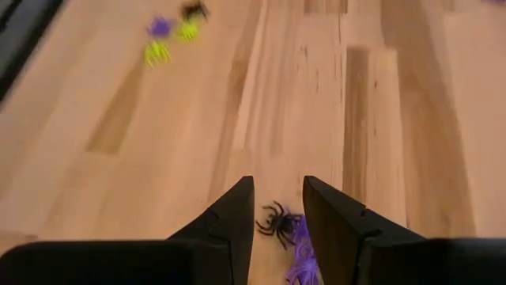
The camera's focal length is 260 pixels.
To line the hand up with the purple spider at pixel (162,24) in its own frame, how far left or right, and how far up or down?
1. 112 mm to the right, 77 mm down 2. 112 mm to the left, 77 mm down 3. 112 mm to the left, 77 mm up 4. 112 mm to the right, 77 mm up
3
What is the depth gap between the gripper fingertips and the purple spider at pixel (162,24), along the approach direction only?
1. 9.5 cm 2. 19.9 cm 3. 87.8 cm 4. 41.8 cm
2
